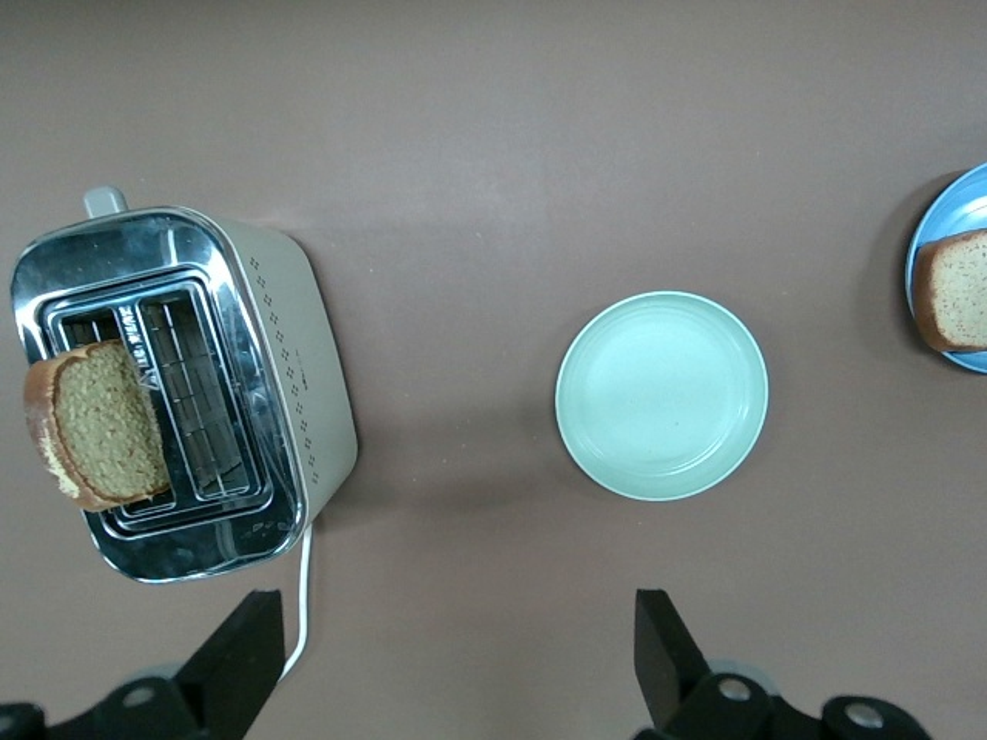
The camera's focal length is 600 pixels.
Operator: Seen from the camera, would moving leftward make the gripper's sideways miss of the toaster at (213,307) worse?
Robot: No
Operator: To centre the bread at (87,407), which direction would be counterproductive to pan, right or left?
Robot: Right
